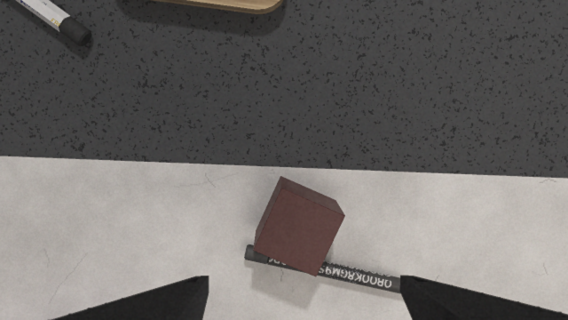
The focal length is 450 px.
Aiming the tool tip at the spot at pixel column 264, row 188 without moving forward requires 16 mm to the left and 10 mm up.
For alignment with the pen at column 336, row 272, the direction of travel is right.
The side offset from the fingertips to the spot at pixel column 166, row 168 works out to 73 mm to the left.
